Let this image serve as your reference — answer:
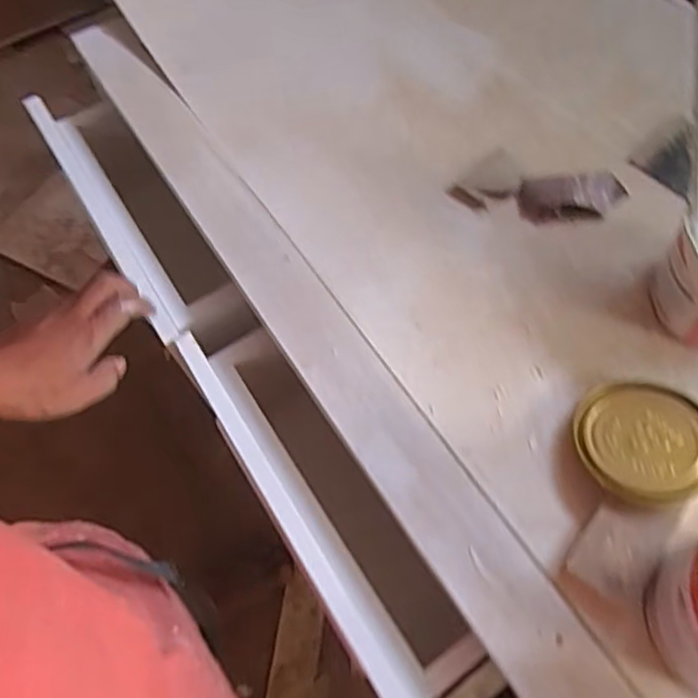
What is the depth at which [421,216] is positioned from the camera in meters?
0.639

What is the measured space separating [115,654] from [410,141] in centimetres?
51.0

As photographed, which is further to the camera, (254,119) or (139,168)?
(139,168)

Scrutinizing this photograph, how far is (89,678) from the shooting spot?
0.354m

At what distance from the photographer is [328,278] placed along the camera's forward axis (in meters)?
0.608

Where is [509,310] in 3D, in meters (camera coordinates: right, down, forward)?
(0.144, -0.036, 0.590)

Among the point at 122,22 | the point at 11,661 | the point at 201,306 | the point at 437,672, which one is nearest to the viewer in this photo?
the point at 11,661

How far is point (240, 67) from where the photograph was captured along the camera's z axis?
2.342 feet

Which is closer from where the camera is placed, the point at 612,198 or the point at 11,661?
the point at 11,661

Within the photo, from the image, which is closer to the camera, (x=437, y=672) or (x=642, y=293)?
(x=437, y=672)

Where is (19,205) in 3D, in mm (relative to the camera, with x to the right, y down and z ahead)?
(-900, -398, 1848)

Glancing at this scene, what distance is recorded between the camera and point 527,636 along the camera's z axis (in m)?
0.471

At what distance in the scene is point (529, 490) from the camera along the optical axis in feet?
1.680

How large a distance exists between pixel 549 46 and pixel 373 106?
21.5cm

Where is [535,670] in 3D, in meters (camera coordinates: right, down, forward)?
(0.126, 0.212, 0.462)

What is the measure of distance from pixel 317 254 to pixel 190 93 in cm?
25.8

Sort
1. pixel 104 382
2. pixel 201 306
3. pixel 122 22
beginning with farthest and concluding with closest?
pixel 122 22 > pixel 201 306 > pixel 104 382

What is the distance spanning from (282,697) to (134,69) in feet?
3.492

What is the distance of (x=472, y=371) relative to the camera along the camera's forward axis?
0.561 meters

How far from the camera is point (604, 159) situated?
0.640m

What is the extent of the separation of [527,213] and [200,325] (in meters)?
0.334

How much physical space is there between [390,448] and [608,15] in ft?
1.842

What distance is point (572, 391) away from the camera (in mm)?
551
